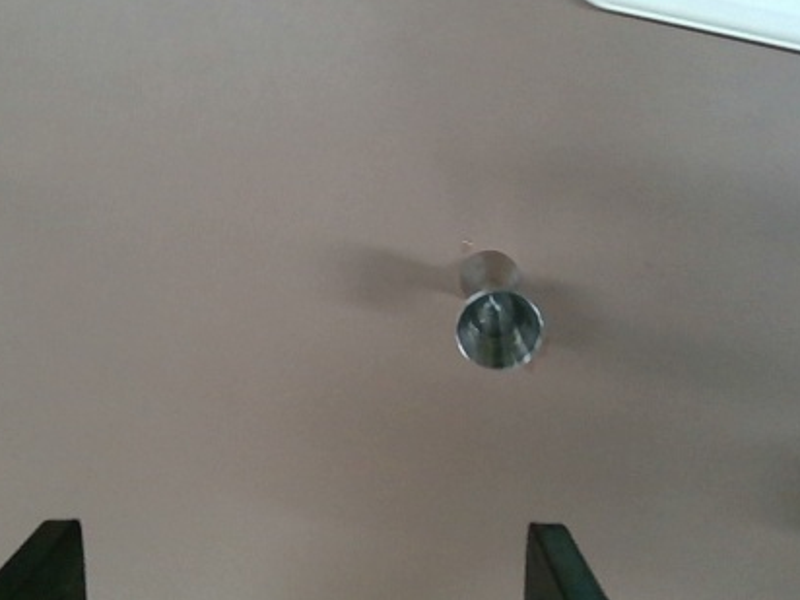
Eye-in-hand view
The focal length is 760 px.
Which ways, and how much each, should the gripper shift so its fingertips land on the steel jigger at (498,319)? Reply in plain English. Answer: Travel 3.6 in to the right, 0.7 in up and 10.1 in forward.
